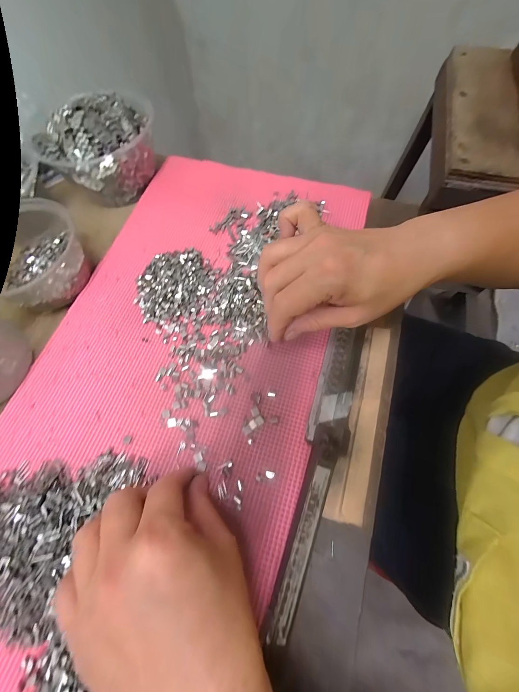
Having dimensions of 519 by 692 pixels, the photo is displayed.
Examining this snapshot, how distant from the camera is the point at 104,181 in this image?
313 millimetres

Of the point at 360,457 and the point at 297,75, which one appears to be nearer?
the point at 360,457

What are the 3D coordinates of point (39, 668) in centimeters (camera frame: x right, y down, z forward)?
(-13.9, 20.4, 16.7)

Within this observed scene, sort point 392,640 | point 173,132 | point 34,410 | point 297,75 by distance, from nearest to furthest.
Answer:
point 34,410 → point 392,640 → point 297,75 → point 173,132

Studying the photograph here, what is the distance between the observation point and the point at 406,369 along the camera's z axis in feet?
1.41

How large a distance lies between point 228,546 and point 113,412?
15.2 cm

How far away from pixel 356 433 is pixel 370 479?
37mm

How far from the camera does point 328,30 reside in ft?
2.28

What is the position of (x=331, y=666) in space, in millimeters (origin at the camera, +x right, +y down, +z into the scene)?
(48, 213, 176)

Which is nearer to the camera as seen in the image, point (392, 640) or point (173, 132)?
point (392, 640)

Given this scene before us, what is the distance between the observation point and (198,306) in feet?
0.89

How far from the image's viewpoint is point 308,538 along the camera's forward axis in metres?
0.19

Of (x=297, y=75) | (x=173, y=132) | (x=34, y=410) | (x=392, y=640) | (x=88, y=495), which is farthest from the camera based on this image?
(x=173, y=132)

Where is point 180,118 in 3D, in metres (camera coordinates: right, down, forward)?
(-0.289, -0.837, 0.975)

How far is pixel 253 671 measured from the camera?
4.56 inches

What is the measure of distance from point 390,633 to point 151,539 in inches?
39.27

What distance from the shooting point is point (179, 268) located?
0.919 ft

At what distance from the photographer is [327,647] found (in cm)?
18.1

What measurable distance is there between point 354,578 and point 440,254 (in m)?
0.24

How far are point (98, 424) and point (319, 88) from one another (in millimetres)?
1118

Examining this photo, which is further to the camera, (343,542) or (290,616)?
(343,542)

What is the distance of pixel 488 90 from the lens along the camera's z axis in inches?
15.84

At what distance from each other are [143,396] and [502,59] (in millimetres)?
732
